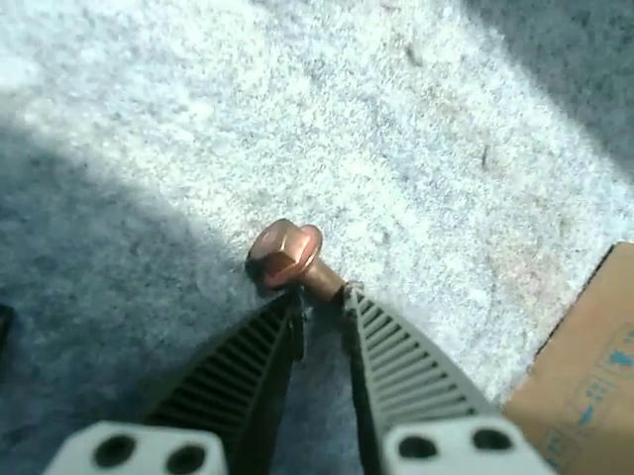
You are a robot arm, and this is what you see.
What distance is the spot at pixel (213, 39) from the camera at?
a. 11.0 cm b. 6.2 cm
a

If I'm looking through this camera, how far away is the spot at pixel (611, 350)?
a. 5.5 cm b. 3.3 cm c. 15.6 cm d. 9.3 cm
c

Does the spot at pixel (18, 258) sit beyond the 4.4 cm mark from the camera?
a. Yes b. No
a

how much deeper in the frame is the spot at pixel (159, 17) than the spot at pixel (458, 415)
a. 4.3 cm b. 2.6 cm
b

distance camera the spot at pixel (454, 252)
a. 7.0 cm b. 10.3 cm c. 15.1 cm d. 4.8 cm
c

What is the distance between the camera and the spot at pixel (417, 37)?
a. 13.2 cm b. 28.8 cm c. 62.7 cm
a

